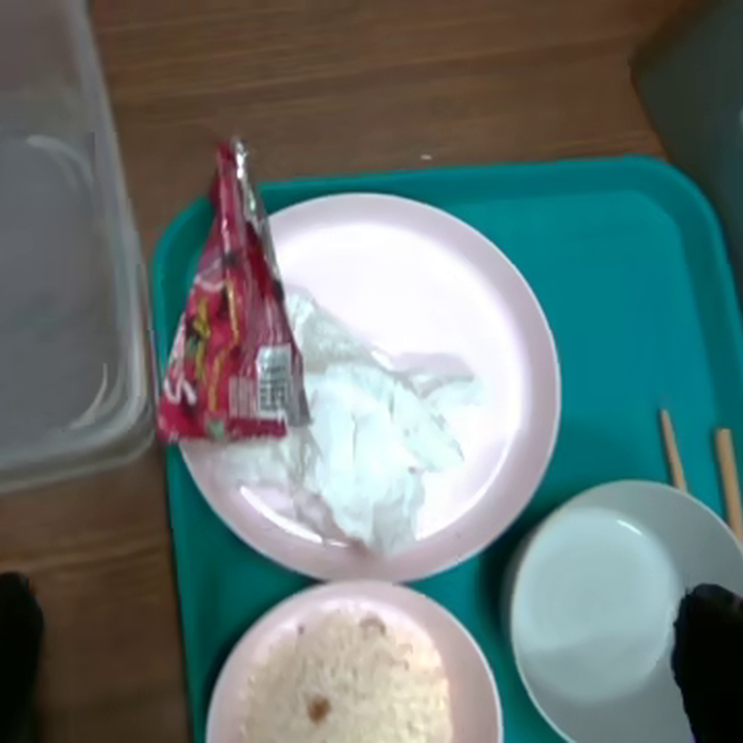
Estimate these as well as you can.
Prompt: How much approach distance remains between the fingertips and the white bowl seen at (632, 543)? In cm, please.
Response: 19.8

Prompt: Should the TCP slide left or right to align with the white bowl seen at (632, 543)?
Response: right

